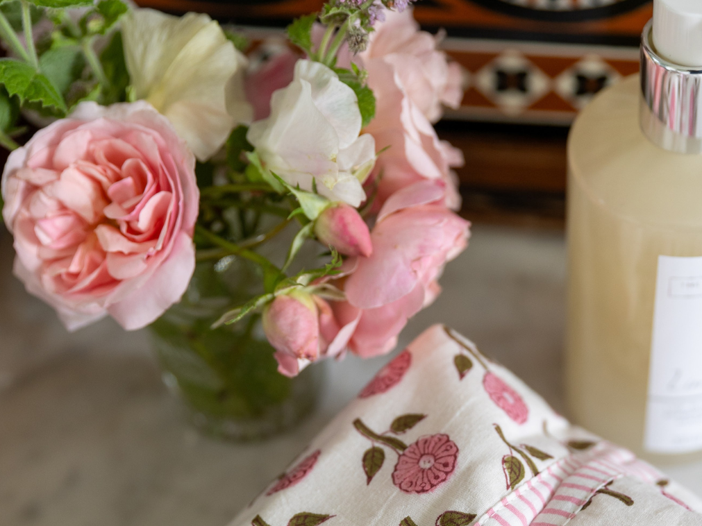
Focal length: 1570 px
the white sweet pea flower at pixel 187,75 longest visible dimension - 4.5 centimetres
the silver bottle collar at pixel 688,100 camera depth - 45.6 centimetres
camera-nearest of the glass vase and the white sweet pea flower at pixel 187,75 - the white sweet pea flower
the pale pink rose at pixel 103,214 grip opening - 6.2 centimetres
estimated depth of the pale pink rose at pixel 103,214 - 44.3 centimetres
